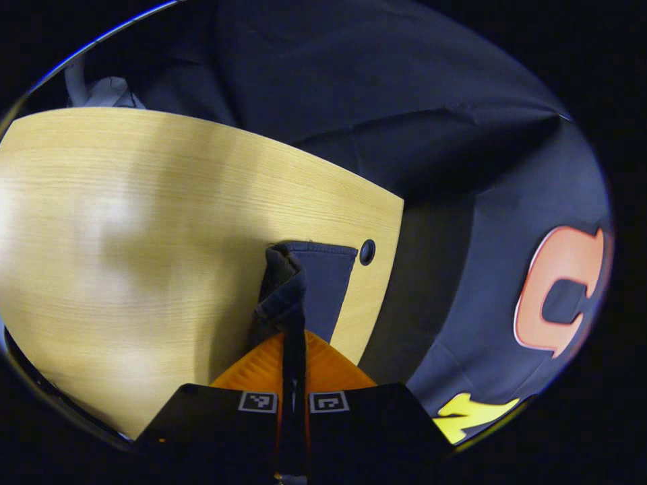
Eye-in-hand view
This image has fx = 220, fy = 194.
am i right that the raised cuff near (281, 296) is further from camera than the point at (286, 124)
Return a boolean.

false

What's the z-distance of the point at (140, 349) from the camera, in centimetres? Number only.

16.2

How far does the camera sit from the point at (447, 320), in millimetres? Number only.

371

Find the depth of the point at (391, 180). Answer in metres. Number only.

0.599

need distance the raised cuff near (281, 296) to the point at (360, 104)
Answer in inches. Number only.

20.8

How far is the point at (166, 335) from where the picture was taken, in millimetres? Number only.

190

